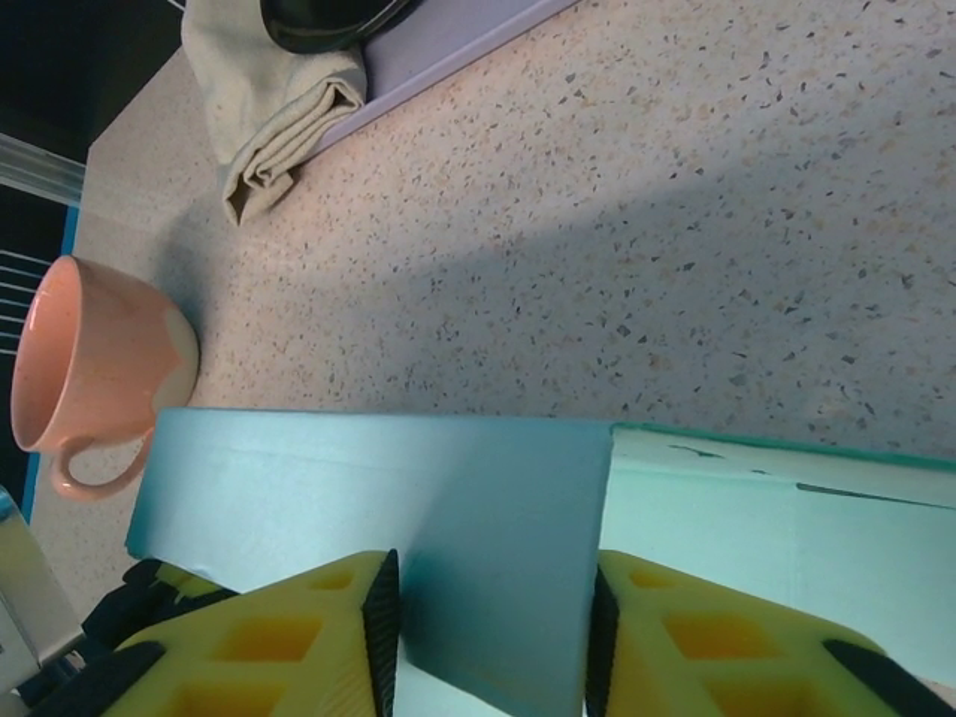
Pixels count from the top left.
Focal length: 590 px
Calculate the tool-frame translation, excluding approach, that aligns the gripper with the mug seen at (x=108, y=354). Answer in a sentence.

The sideways and vertical offset from the gripper's axis to the mug seen at (x=108, y=354) is 20.8 centimeters to the left and 6.4 centimeters down.

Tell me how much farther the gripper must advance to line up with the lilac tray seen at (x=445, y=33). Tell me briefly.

About 24.5 centimeters.

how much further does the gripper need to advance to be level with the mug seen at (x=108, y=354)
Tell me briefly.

22.0 centimeters or so.

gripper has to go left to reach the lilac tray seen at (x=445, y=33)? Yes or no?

Yes

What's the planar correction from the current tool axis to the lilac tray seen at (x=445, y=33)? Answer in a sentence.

Go 1.9 centimeters to the left and 9.1 centimeters up.

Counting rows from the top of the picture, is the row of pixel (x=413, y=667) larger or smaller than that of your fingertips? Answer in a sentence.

The row number is larger for pixel (x=413, y=667).

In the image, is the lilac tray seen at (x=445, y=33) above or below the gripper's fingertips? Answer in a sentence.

In the image, the lilac tray seen at (x=445, y=33) is above the gripper's fingertips.

